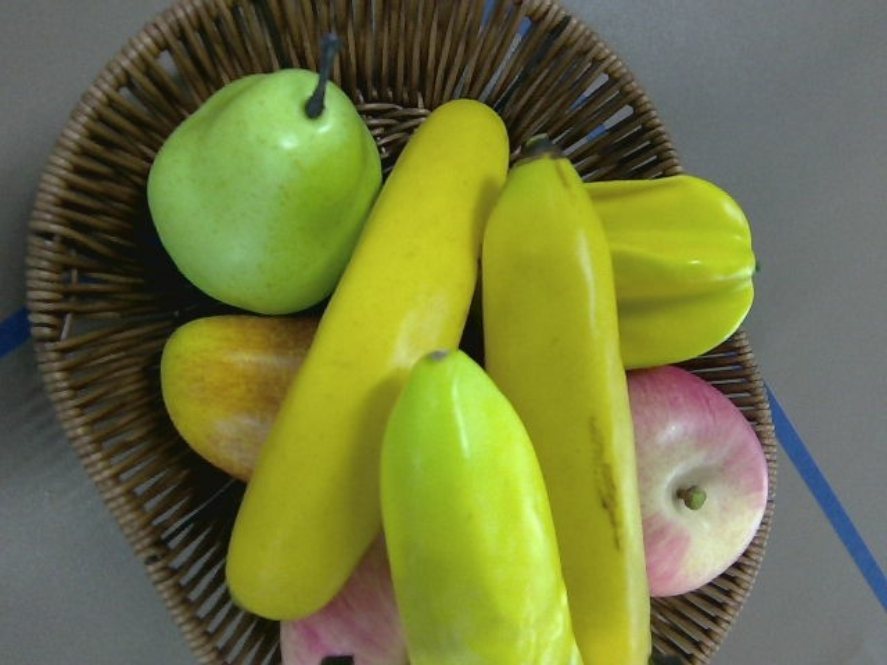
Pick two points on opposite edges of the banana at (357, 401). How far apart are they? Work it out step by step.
Actual size ≈ 16.8 cm
Edges: (267, 617), (483, 105)
Apparent size = √((483 - 267)² + (617 - 105)²) = 556 px
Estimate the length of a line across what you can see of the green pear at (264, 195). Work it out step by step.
Actual size ≈ 6.9 cm
Edges: (160, 239), (377, 150)
Apparent size = √((377 - 160)² + (239 - 150)²) = 235 px
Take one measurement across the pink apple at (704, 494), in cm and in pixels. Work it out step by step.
Actual size ≈ 6.9 cm
Edges: (692, 374), (713, 578)
Apparent size = √((713 - 692)² + (578 - 374)²) = 205 px
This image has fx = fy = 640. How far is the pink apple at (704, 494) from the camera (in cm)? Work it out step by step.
Depth = focal length · actual size / apparent size = 640 · 6.9 / 205 = 21.5 cm
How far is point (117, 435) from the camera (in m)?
0.202
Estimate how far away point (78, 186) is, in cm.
19.5
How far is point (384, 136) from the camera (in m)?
0.249
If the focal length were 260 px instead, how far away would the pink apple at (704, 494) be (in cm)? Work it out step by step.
Depth = focal length · actual size / apparent size = 260 · 6.9 / 205 = 8.8 cm
